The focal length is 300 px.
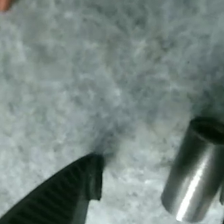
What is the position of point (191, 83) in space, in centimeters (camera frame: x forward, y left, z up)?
(9.7, -2.6, 0.9)

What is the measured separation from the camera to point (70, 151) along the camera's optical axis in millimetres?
114

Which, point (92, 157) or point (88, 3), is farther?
point (92, 157)

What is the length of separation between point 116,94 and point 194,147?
0.101ft

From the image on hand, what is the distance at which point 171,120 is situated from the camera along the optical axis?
0.342 ft

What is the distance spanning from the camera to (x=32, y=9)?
0.092 meters

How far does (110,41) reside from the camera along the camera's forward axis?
0.094m

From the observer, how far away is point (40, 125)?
11.0cm

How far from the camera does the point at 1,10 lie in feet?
0.292

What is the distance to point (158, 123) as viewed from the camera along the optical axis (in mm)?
105

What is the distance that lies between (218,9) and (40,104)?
0.065 meters

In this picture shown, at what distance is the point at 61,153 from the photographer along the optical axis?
0.378 feet

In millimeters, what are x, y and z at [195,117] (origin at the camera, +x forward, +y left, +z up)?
(103, -29, -2)

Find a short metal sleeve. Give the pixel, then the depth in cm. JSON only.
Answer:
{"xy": [200, 168], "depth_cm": 9.7}

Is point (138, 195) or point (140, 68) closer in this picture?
point (140, 68)

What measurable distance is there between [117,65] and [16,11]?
34mm

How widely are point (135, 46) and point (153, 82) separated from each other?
1.3 cm
